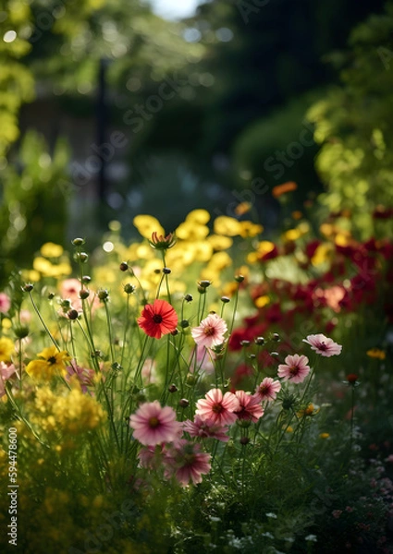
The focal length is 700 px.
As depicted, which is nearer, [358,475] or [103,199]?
[358,475]

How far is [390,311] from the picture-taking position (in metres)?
4.11

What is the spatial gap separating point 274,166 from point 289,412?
26.2 feet

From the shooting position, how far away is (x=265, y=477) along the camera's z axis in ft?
7.48

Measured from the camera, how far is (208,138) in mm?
13195

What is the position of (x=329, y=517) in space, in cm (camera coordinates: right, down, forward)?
(44, 80, 235)

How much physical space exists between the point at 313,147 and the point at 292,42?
3.27 m

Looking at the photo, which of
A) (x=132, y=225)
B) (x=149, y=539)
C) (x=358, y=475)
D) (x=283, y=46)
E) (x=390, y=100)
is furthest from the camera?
(x=283, y=46)

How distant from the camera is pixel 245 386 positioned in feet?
9.93

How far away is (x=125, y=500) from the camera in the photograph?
2.07 metres

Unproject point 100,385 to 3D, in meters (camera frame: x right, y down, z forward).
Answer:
(-0.31, 0.35, 2.29)

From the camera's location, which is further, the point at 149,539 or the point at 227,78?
the point at 227,78

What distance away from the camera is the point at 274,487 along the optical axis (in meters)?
2.29

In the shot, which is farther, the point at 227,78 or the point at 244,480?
the point at 227,78

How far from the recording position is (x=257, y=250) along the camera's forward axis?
434 cm

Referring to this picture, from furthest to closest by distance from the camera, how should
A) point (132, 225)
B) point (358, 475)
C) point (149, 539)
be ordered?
point (132, 225), point (358, 475), point (149, 539)

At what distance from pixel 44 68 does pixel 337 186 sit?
22.5ft

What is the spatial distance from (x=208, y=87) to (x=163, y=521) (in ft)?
40.6

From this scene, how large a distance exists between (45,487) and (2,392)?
37 cm

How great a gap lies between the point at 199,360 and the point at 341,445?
684 millimetres

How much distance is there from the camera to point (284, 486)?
2287 mm

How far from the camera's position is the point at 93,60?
1100cm

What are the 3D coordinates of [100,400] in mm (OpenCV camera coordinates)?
(-321, 412, 2352)
